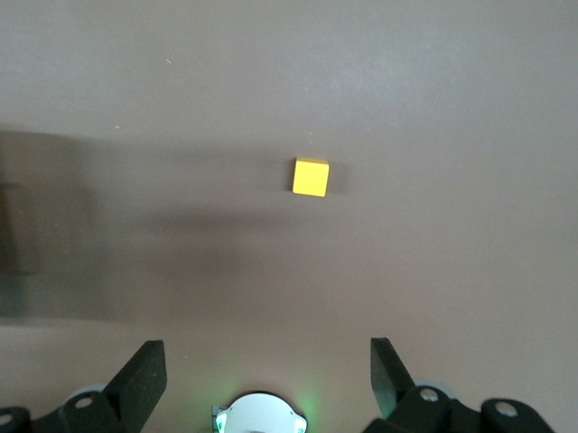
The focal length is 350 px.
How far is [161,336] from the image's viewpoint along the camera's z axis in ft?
2.27

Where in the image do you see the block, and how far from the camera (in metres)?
(310, 178), 0.535 metres

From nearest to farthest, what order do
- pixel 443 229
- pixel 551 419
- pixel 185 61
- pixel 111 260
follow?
pixel 185 61 < pixel 443 229 < pixel 111 260 < pixel 551 419

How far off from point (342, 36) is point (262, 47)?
12.1 centimetres

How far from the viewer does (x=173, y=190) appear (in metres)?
0.60

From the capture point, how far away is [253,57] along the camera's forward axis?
0.53m

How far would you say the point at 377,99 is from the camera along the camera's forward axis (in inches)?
21.22

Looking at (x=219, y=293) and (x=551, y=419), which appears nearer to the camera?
(x=219, y=293)

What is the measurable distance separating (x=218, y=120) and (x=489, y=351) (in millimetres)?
657

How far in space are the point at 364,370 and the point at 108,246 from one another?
0.55 meters

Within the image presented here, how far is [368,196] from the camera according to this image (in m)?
0.59

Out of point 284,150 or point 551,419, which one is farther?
point 551,419

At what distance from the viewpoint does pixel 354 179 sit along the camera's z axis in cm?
57.8

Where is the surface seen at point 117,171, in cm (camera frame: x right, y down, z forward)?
(-29.6, -7.9, 59.3)

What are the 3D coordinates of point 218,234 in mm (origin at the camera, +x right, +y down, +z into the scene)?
(-130, 29, 620)

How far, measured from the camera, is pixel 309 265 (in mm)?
630

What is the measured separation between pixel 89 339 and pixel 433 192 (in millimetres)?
717

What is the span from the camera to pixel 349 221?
60.1cm
